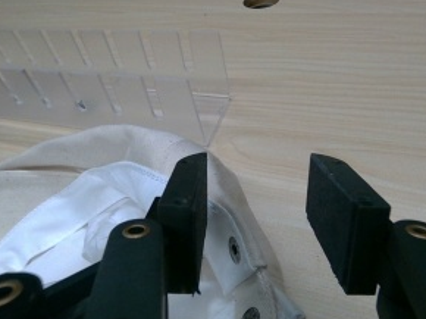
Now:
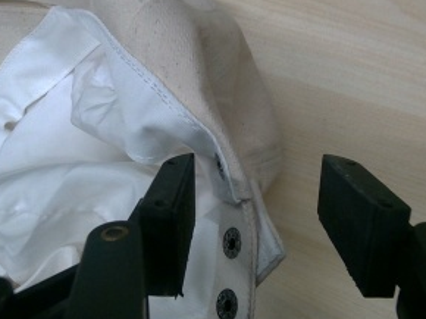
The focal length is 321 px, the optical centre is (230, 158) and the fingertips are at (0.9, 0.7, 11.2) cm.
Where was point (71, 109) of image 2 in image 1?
[82, 249]
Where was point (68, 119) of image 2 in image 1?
[77, 260]
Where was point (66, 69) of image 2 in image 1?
[80, 224]
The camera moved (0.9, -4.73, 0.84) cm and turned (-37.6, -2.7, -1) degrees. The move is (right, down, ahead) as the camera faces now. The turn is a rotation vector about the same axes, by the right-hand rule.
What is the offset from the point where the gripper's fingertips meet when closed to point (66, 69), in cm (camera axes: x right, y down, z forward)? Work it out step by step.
Same point in image 1: (80, 224)
Lens distortion: small
With the camera's turn undone = (80, 224) rotated by (37.6, 2.7, 1) degrees = (87, 0)
Parallax in y = 0 - 69 = -69 px
Pixels from centre = 0 - 158 = -158 px
Depth = (focal length * move down - pixels from centre * move ahead) / parallax = (321 * (-4.73) - (-158) * 0.84) / (-69) = (-1518.33 - (-132.72)) / (-69) = -1385.61 / (-69) = 20.1 cm
Right of the camera = (x - centre x) * depth / focal length = (66 - 230) * 20.1 / 321 = -10.3 cm
Down from the camera = (y - centre y) * depth / focal length = (69 - 158) * 20.1 / 321 = -5.6 cm
Offset = (right, down, depth) - fingertips = (-10.3, -5.6, 20.1) - (0.9, 0.7, 11.2) = (-11.2, -6.3, 8.9) cm
Between the fingers? no
